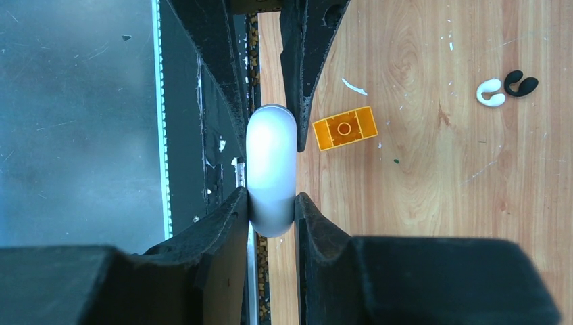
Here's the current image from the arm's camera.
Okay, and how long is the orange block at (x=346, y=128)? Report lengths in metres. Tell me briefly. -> The physical length of the orange block at (x=346, y=128) comes to roughly 0.061 metres.
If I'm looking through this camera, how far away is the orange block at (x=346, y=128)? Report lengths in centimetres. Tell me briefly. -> The estimated depth of the orange block at (x=346, y=128) from the camera is 29.8 centimetres.
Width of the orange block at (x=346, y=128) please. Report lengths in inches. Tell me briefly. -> A gripper closing on the orange block at (x=346, y=128) needs an opening of about 1.2 inches.
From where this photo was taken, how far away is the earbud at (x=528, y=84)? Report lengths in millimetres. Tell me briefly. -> The distance from the camera to the earbud at (x=528, y=84) is 279 millimetres.
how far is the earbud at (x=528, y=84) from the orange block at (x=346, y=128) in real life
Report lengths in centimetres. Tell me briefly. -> Going straight from the orange block at (x=346, y=128) to the earbud at (x=528, y=84) covers 17.8 centimetres.
